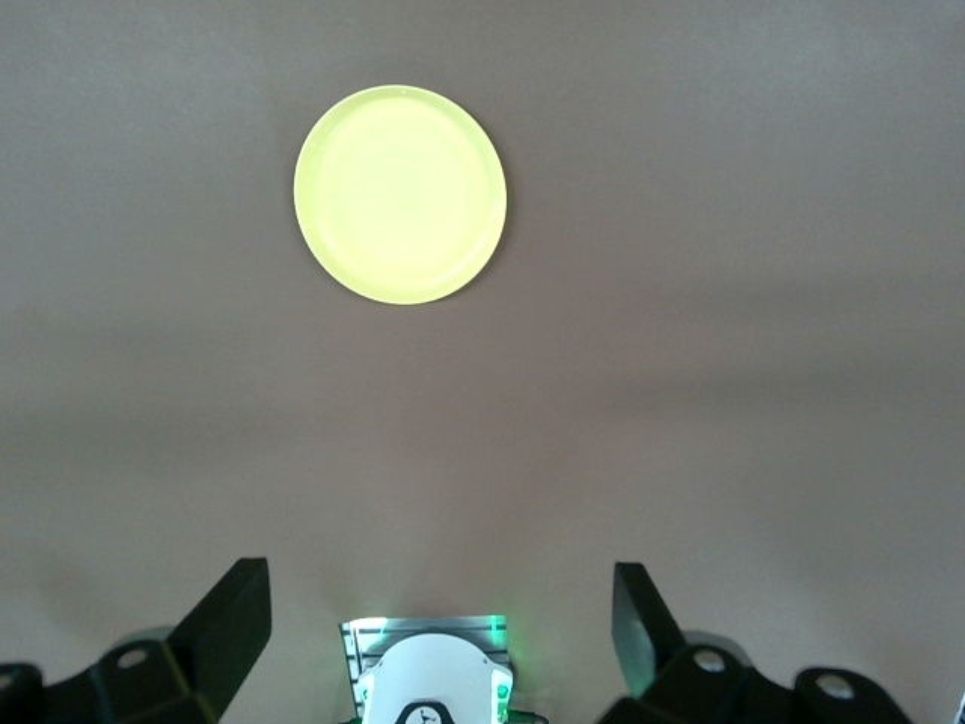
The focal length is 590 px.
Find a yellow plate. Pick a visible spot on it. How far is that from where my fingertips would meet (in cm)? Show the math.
Where the fingertips would meet: at (447, 576), depth ≈ 16.4 cm
Yellow plate: at (400, 181), depth ≈ 51.7 cm
Ahead = object depth − fingertip depth = 51.7 − 16.4 = 35.3 cm
Right of the fingertips ≈ -6.5 cm
Down from the fingertips ≈ -22.2 cm
Straight-line distance = √(ahead² + right² + down²) = √(35.3² + (-6.5)² + (-22.2)²) = 42.2 cm
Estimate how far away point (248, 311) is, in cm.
55.9
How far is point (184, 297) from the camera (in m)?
0.554
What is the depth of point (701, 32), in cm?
47.9
